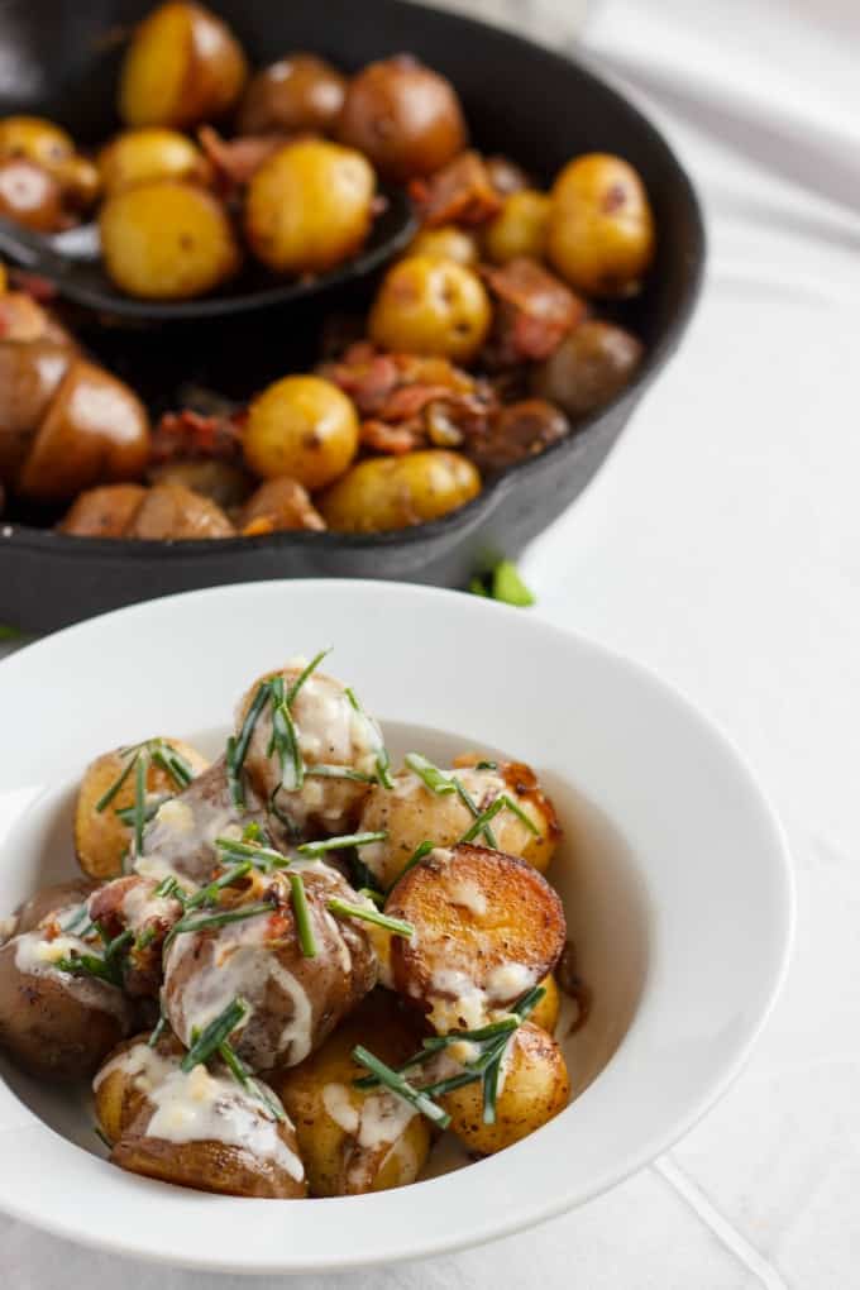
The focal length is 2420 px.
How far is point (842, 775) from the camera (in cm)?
57.5
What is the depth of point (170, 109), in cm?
77.1
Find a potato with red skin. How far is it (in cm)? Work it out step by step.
Pixel: (473, 932)
Endpoints: (430, 1019), (516, 858)
Size in pixels = √((516 - 430)² + (1019 - 858)²) = 183 px
Actual size ≈ 3.3 cm
Depth = focal length · actual size / size in pixels = 2420 · 3.3 / 183 = 43.6 cm
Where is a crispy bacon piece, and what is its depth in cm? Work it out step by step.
Pixel: (530, 311)
Endpoints: (521, 257), (539, 362)
Size in pixels = √((539 - 521)² + (362 - 257)²) = 107 px
Actual size ≈ 3.0 cm
Depth = focal length · actual size / size in pixels = 2420 · 3.0 / 107 = 67.9 cm
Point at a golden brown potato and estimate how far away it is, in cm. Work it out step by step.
Pixel: (356, 1114)
Endpoints: (350, 1195), (369, 995)
Size in pixels = √((369 - 350)² + (1195 - 995)²) = 201 px
Actual size ≈ 3.5 cm
Depth = focal length · actual size / size in pixels = 2420 · 3.5 / 201 = 42.1 cm
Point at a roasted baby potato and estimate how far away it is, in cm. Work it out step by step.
Pixel: (272, 968)
Endpoints: (172, 1022), (362, 921)
Size in pixels = √((362 - 172)² + (1022 - 921)²) = 215 px
Actual size ≈ 3.7 cm
Depth = focal length · actual size / size in pixels = 2420 · 3.7 / 215 = 41.6 cm
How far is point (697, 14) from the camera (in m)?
0.936
